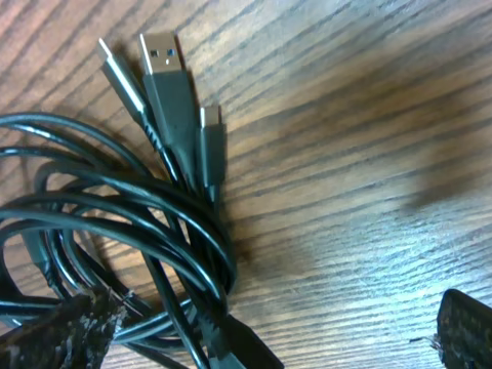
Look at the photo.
Operator: how much distance between gripper fingers and the silver connector at (x=160, y=59)
In meters, please. Digits only.
Robot: 0.091
